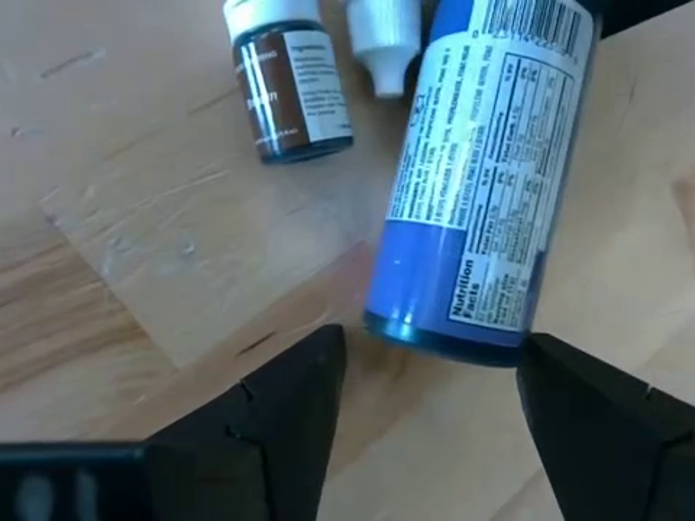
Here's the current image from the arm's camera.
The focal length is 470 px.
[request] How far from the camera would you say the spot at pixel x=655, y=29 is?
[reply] 5.7 inches
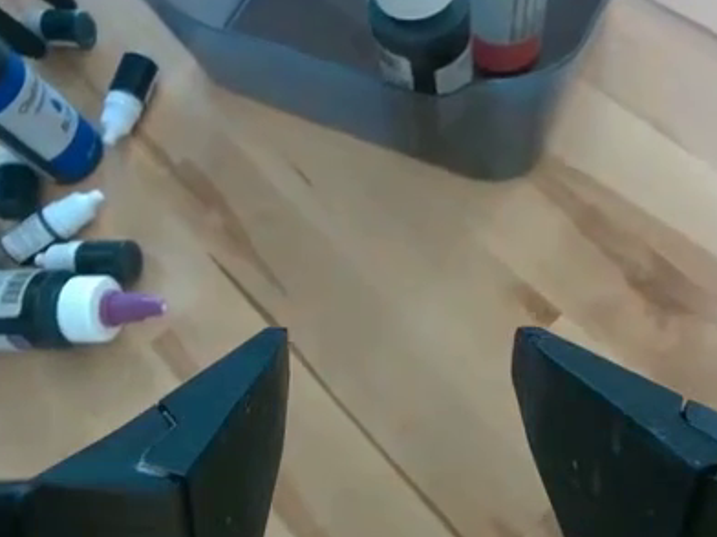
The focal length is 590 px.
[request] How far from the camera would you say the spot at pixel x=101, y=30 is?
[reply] 13.0 inches
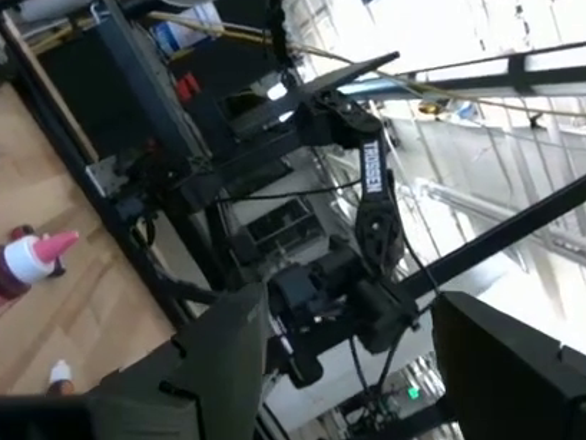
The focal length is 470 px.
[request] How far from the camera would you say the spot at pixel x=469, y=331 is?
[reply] 3.3 inches
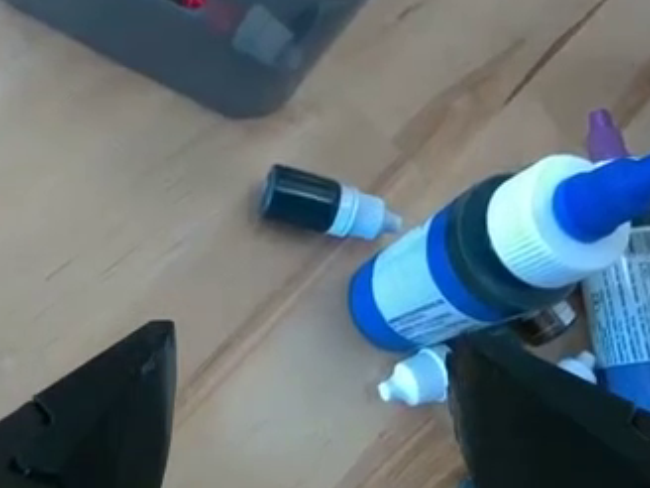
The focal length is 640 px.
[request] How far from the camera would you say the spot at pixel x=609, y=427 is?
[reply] 2.9 inches
